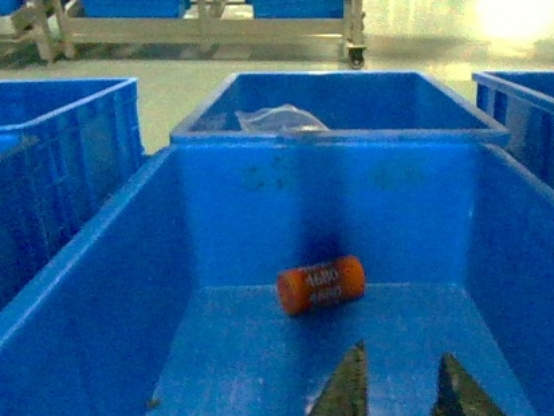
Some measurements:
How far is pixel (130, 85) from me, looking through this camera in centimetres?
95.9 centimetres

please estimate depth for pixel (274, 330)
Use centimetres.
49.9 centimetres

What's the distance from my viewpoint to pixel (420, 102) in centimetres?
91.3 centimetres

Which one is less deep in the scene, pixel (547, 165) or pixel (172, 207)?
pixel (172, 207)

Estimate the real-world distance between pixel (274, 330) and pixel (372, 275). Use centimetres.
12.8 centimetres

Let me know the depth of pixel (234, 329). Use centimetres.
50.4 centimetres

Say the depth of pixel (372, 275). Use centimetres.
56.1 centimetres

